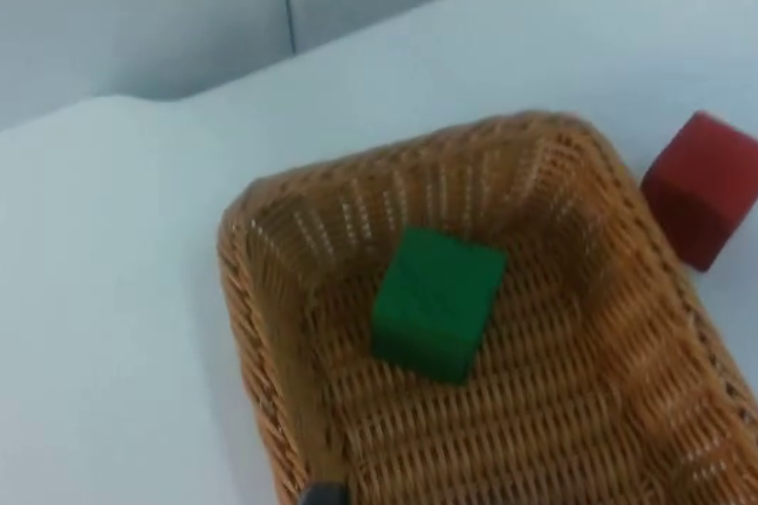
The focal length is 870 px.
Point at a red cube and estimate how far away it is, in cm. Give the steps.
Location: (704, 184)
Edges: (660, 156), (744, 215)
Size in pixels = √((744 - 660)² + (215 - 156)²) = 103 px
Physical size ≈ 4.8 cm
Depth = focal length · physical size / size in pixels = 870 · 4.8 / 103 = 40.5 cm
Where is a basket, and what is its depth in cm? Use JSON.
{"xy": [605, 407], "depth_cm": 41.6}
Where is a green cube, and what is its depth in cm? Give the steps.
Location: (440, 284)
Edges: (412, 369), (454, 239)
Size in pixels = √((454 - 412)² + (369 - 239)²) = 137 px
Physical size ≈ 6.6 cm
Depth = focal length · physical size / size in pixels = 870 · 6.6 / 137 = 41.9 cm
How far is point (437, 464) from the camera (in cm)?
40.9
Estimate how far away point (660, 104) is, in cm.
51.6
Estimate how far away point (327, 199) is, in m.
0.430
